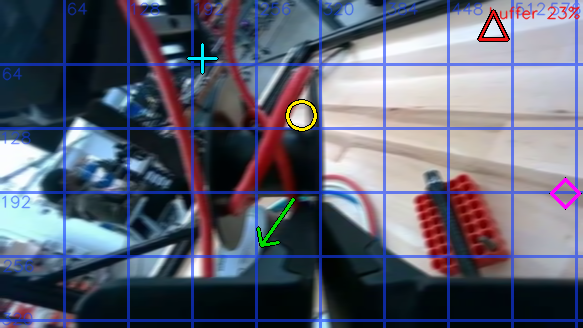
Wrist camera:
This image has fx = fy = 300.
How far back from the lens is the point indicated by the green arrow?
0.29 m
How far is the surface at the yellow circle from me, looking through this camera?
0.56 m
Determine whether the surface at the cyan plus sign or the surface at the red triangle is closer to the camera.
the surface at the cyan plus sign
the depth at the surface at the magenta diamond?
0.18 m
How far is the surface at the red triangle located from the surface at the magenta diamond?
0.20 m
